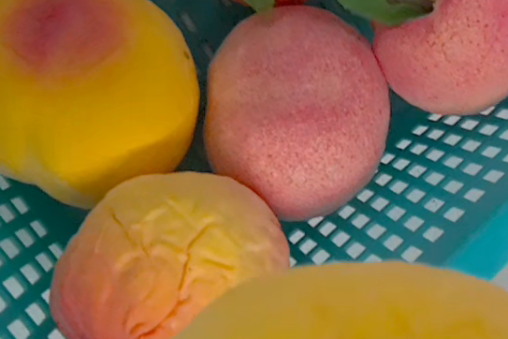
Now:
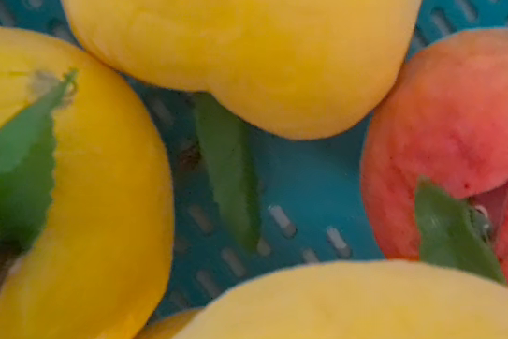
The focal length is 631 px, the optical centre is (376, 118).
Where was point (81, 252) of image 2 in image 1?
out of view
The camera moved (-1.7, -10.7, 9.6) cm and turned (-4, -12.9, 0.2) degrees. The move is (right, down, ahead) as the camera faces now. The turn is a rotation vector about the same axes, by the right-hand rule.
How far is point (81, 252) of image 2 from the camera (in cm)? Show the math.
Same point in image 1: out of view, so can't triangulate
Estimated depth ≈ 11.7 cm
